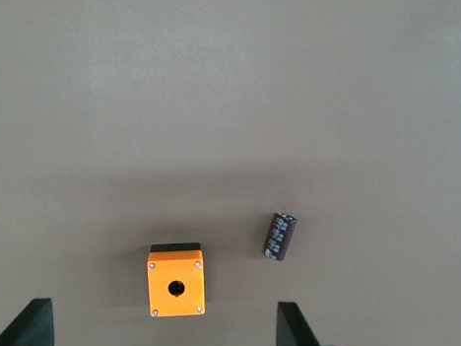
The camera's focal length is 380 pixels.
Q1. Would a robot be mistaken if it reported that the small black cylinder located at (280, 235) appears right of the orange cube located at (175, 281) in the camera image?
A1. no

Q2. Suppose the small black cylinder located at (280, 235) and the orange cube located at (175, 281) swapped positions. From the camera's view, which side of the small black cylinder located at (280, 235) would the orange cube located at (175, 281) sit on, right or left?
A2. right

